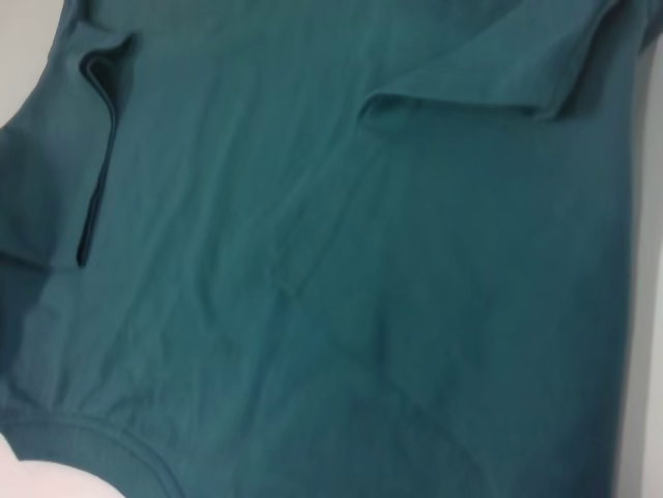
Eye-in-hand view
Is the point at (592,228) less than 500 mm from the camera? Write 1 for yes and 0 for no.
1
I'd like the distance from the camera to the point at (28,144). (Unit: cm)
46.7 cm
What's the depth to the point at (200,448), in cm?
30.3 cm
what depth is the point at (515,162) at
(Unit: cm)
24.0 cm
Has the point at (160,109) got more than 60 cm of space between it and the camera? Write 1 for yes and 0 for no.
0
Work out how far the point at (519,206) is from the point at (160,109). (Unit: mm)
253 mm
